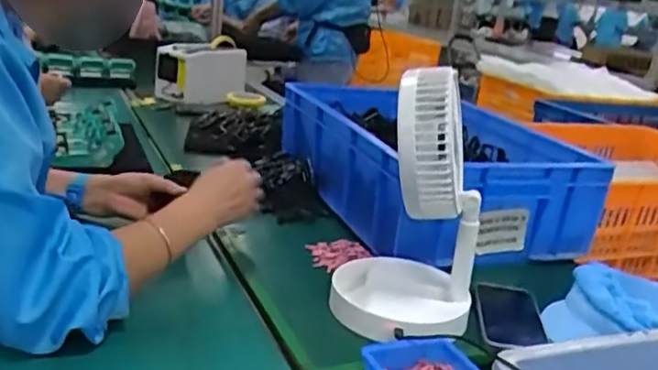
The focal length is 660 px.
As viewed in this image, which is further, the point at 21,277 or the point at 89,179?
the point at 89,179

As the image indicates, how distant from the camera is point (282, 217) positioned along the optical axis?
1.04 meters

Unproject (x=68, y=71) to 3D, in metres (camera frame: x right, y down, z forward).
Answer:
(-0.685, -0.297, 1.740)

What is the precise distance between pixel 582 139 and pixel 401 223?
1.12 meters

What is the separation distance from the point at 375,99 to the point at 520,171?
0.53 meters

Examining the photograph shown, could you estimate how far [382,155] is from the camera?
3.017 ft

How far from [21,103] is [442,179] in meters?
0.39

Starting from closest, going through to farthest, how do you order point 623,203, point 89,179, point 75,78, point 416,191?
point 416,191 → point 89,179 → point 623,203 → point 75,78

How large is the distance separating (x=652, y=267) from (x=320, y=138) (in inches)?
31.04

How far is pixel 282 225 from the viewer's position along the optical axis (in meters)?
1.01

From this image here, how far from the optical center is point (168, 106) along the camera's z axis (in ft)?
5.53

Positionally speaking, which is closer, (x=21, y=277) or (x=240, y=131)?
(x=21, y=277)

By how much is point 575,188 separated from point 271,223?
17.69 inches

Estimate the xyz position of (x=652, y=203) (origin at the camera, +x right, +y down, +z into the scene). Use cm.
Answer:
(65.2, 3.8, 133.7)

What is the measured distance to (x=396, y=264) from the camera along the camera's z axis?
0.84 metres

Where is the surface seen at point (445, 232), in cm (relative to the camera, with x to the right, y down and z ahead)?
(15.8, 6.4, 89.5)

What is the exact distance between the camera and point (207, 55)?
5.947 ft

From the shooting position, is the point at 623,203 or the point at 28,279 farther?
the point at 623,203

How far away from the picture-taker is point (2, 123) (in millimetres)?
560

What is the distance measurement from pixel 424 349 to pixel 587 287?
26.4cm

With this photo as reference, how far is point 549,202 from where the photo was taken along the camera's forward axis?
3.109ft

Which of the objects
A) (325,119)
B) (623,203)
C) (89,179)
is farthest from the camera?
(623,203)

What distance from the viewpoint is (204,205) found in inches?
32.63
